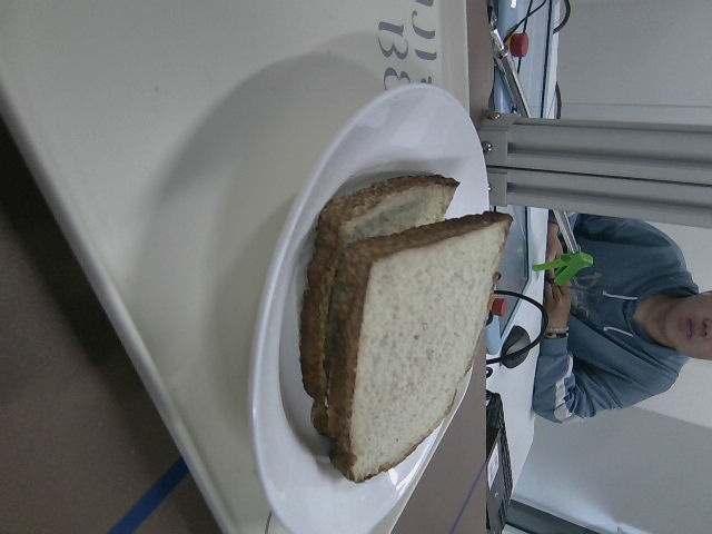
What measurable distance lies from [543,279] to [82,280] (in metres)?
1.085

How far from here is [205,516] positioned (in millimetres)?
206

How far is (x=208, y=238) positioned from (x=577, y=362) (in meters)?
1.414

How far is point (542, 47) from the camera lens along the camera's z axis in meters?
0.759

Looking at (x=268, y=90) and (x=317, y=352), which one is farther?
(x=317, y=352)

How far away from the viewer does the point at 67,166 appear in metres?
0.134

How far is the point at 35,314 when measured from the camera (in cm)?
13.5

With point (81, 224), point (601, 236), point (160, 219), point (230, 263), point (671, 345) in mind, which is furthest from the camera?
point (601, 236)

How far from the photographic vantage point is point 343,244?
7.79 inches

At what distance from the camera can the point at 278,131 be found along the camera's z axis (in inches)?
7.93

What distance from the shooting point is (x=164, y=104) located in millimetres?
156

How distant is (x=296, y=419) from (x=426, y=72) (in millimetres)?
204

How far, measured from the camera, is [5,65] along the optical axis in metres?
0.117

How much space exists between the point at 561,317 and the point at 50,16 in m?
1.329

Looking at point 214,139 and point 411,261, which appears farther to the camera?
point 411,261

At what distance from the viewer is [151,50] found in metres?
0.149

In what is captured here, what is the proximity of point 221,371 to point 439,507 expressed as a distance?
0.365 m

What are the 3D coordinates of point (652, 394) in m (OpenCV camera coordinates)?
(0.757, 0.318, 1.321)

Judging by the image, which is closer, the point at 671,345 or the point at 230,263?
the point at 230,263

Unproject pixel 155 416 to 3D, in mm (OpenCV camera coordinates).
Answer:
(-68, 50, 176)

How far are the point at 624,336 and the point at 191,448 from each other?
136.5 cm

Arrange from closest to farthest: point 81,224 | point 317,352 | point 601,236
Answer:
point 81,224 → point 317,352 → point 601,236

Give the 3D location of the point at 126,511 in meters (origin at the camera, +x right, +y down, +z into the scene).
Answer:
(-0.077, 0.080, 0.172)
